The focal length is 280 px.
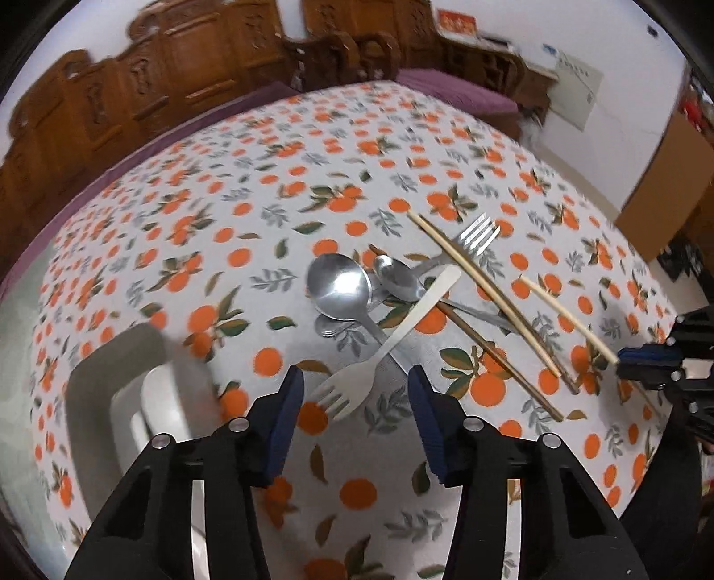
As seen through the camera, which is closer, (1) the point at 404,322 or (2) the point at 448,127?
(1) the point at 404,322

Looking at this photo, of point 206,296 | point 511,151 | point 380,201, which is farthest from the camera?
point 511,151

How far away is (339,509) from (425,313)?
0.146m

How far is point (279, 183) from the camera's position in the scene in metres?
0.279

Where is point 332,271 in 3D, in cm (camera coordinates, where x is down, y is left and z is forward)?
(-2.1, 1.6, 18.3)

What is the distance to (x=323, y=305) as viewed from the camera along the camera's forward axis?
18.4 cm

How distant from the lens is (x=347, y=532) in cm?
12.3

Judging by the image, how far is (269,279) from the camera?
0.214 metres

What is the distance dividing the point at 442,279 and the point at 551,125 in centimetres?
177.6

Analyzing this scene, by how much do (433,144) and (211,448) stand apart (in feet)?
1.313

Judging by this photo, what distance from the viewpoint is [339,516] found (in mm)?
129

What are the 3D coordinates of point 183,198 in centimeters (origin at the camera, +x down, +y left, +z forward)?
(-13.3, 21.9, 28.0)

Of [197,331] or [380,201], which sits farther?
[380,201]

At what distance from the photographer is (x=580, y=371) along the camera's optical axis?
16.6 cm

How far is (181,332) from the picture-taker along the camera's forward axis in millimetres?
191

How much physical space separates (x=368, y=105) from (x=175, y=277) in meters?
0.431

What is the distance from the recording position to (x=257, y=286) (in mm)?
210

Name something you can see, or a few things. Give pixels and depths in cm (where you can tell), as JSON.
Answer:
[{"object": "tray", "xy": [96, 379]}, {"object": "steel fork", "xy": [478, 232], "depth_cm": 23.7}]
